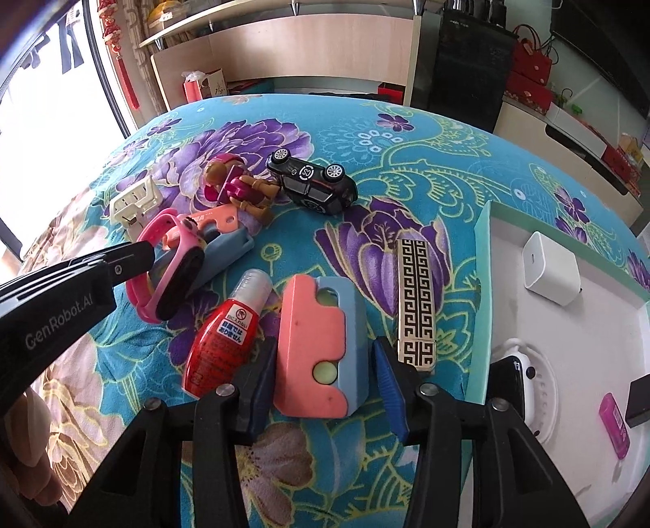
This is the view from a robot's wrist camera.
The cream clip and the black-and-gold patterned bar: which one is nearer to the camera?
the black-and-gold patterned bar
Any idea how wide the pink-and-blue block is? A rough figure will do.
43 millimetres
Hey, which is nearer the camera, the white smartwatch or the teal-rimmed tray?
the white smartwatch
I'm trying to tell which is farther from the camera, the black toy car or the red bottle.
the black toy car
